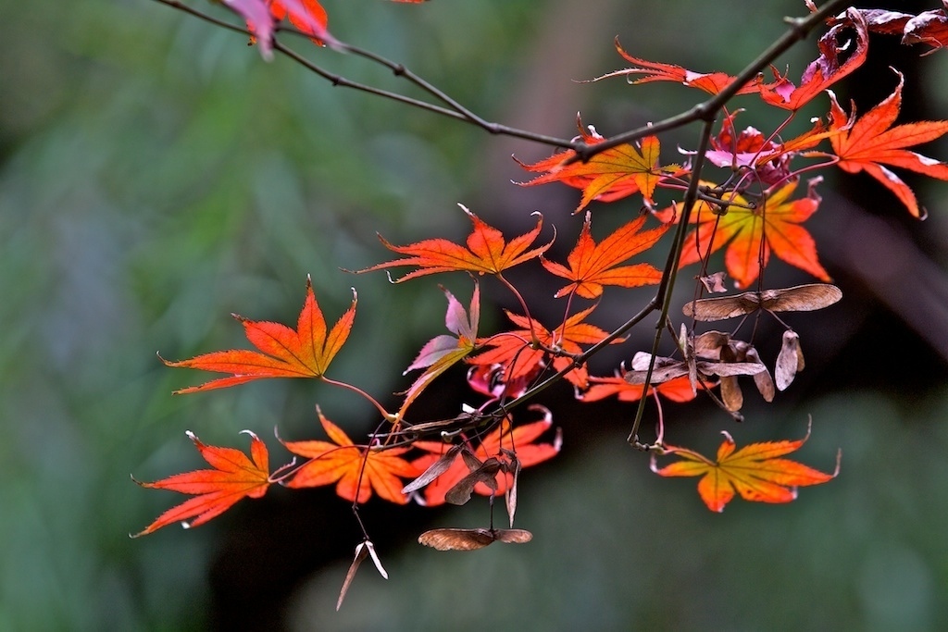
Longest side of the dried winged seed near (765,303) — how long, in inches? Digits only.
1.5
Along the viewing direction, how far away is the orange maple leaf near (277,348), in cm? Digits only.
31.5
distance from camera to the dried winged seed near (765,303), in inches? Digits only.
12.1
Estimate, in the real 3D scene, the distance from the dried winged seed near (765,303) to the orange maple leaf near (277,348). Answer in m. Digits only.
0.118
